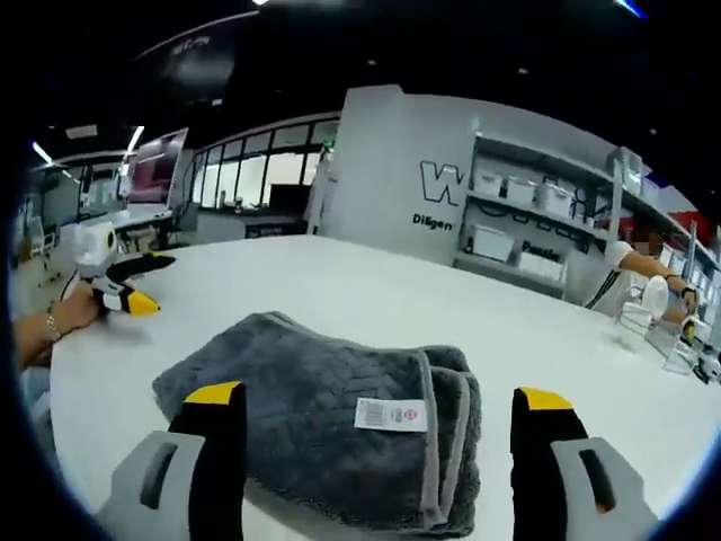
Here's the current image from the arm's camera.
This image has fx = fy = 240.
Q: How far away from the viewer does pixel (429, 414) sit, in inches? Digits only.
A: 6
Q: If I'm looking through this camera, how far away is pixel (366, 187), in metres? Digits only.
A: 2.72
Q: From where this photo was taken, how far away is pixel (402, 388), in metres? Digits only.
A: 0.18
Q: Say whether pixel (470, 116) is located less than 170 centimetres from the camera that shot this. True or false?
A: False.
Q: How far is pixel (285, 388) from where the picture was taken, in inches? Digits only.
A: 7
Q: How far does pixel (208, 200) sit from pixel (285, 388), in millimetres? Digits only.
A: 6822
